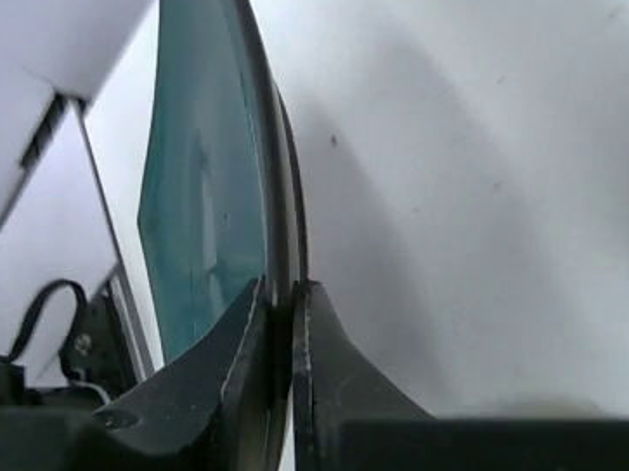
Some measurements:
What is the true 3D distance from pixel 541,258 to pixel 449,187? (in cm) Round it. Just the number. 6
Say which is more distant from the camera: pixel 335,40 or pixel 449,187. pixel 335,40
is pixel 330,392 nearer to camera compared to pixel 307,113 yes
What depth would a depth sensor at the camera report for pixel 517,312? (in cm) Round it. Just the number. 27
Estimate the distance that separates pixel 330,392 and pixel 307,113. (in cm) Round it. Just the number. 31
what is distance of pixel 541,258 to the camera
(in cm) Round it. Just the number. 27
